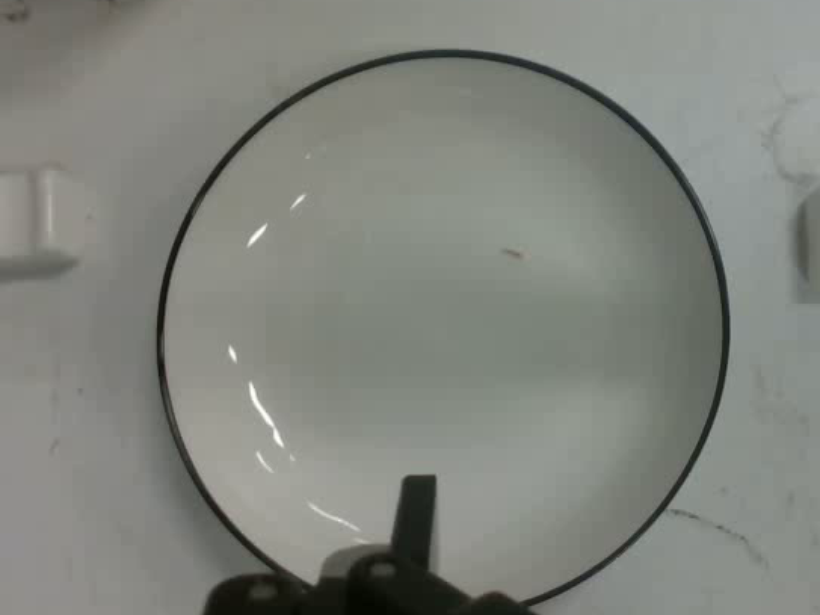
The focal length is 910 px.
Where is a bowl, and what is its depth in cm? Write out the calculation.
Pixel: (438, 309)
Opposite edges: (161, 288), (727, 353)
Apparent span = sqrt((727 - 161)**2 + (353 - 288)**2) = 570 px
Real span ~ 18.7 cm
Distance from the camera = focal length * real span / apparent span = 910 * 18.7 / 570 = 29.9 cm
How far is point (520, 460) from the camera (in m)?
0.310
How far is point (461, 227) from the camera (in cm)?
32.0
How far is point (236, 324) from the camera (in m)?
0.316
